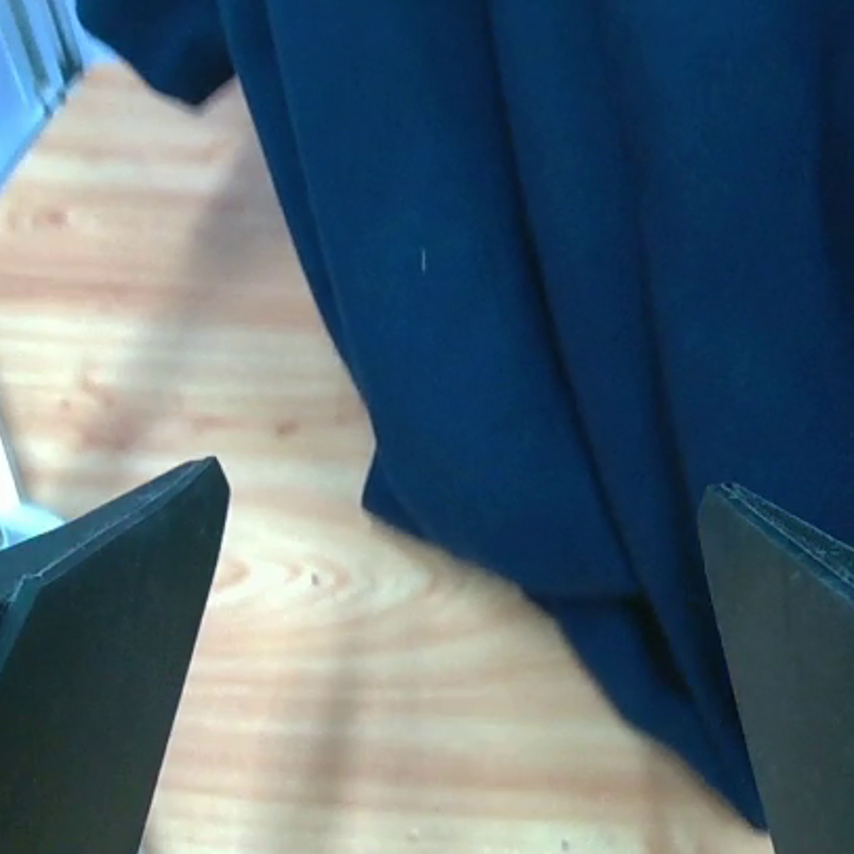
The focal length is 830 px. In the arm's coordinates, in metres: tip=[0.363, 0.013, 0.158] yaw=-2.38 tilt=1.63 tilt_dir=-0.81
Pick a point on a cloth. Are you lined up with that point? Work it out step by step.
Cloth: pixel (688, 184)
Where the gripper would land if lowered straight down: (436, 766)
Gap right in the image ≈ 0.041 m
Gap up in the image ≈ 0.048 m
Image right, in the arm's axes = (cos(yaw), sin(yaw)) = (cos(-2.38), sin(-2.38)) = (-0.724, -0.690)
Image up, in the arm's axes = (-sin(yaw), cos(yaw)) = (0.690, -0.724)
Move = gap right * image right + gap up * image up = 0.041 * (-0.724, -0.690) + 0.048 * (0.690, -0.724) = (0.003, -0.063) m
Target = tip + move = (0.363, 0.013) + (0.003, -0.063) = (0.366, -0.050) m
Distance to move = sqrt(0.003^2 + (-0.063)^2) = 0.063 m
Lined up (within 0.02 m)? 0.063 >= 0.02, so no
